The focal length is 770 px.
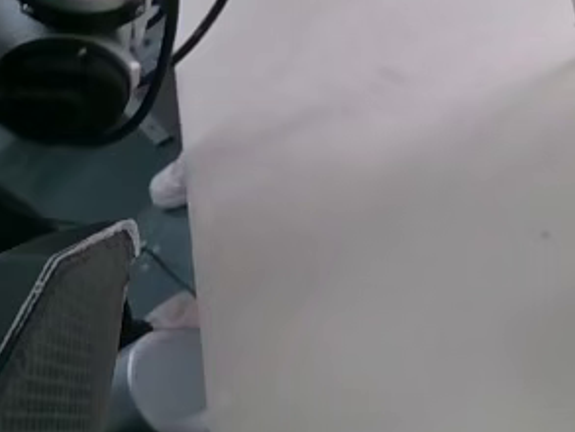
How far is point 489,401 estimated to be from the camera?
263 mm

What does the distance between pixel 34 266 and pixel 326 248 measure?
0.260 metres

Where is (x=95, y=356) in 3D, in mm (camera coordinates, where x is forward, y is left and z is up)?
(90, 22, -16)

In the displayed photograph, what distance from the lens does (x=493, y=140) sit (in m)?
0.323

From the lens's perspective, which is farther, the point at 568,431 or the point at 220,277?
the point at 220,277

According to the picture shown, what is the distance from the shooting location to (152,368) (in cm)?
46.7

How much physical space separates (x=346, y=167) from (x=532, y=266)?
0.106m

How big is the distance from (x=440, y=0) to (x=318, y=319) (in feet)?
0.590

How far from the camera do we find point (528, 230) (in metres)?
0.291

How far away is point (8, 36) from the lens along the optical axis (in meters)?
0.346

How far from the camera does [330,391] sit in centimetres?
29.8

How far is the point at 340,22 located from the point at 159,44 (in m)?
0.097

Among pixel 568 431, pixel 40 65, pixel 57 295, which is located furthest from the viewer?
pixel 40 65

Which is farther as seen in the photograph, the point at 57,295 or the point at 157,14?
the point at 157,14

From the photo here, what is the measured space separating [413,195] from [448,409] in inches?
3.86

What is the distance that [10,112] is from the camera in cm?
36.0

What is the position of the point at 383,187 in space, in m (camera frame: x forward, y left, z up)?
(0.339, -0.043, 0.013)

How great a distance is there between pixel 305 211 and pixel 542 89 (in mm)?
118

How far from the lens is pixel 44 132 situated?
37.1 centimetres

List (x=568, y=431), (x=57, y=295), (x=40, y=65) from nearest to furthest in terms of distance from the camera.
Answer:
(x=57, y=295) → (x=568, y=431) → (x=40, y=65)

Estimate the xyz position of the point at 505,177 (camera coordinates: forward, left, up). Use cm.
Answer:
(31.0, -8.9, 1.6)

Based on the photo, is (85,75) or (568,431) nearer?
(568,431)

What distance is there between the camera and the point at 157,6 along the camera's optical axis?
0.378 metres
